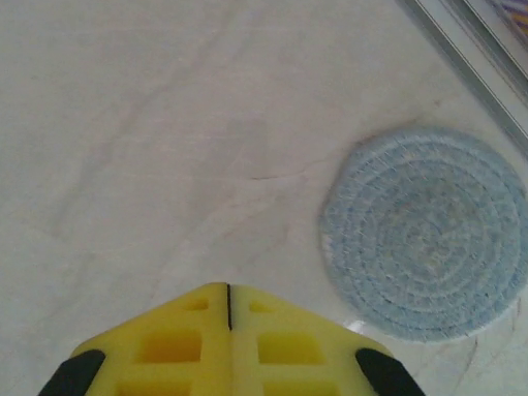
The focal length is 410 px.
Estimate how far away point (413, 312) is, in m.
0.207
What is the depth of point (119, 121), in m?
0.209
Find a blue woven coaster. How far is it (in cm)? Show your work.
Position in the image: (426, 223)
Edges: (408, 128), (448, 338)
Size in the image = sqrt((448 - 408)^2 + (338 - 128)^2) = 214 px
Real size ≈ 11.0 cm
Distance = focal length * real size / size in the image = 410 * 11.0 / 214 = 21.1 cm
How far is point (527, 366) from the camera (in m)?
0.206
